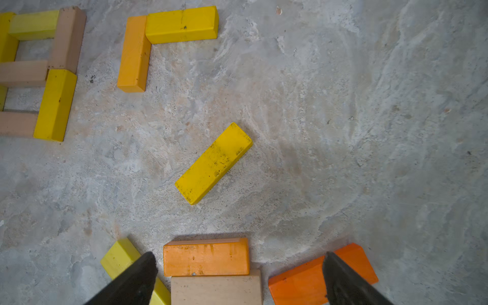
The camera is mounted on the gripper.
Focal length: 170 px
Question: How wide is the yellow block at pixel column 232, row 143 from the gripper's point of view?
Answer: 3.1 cm

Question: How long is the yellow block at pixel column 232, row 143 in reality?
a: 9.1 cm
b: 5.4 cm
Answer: a

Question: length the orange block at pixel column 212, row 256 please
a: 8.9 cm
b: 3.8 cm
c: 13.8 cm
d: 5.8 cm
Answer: a

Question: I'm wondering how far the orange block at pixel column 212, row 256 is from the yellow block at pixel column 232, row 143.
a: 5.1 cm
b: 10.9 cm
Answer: b

